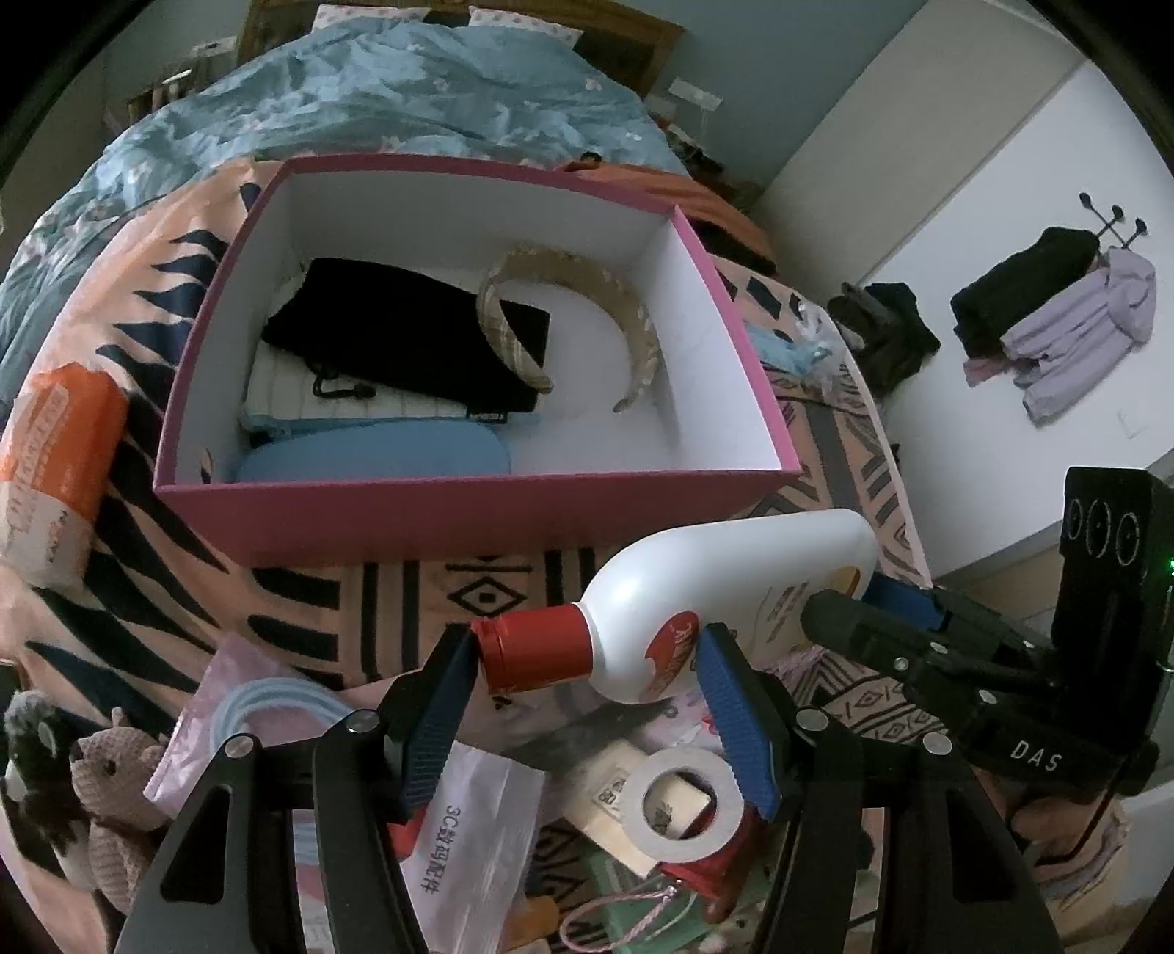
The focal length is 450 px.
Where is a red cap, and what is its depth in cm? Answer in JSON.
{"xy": [533, 646], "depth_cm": 11.0}
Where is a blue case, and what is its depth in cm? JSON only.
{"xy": [382, 456], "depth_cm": 20.9}
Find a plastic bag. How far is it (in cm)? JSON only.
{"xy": [478, 823], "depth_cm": 15.4}
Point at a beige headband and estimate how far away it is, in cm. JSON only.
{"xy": [584, 286], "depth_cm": 34.4}
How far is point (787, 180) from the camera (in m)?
1.59
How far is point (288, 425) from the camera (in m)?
0.21
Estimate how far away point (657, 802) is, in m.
0.18
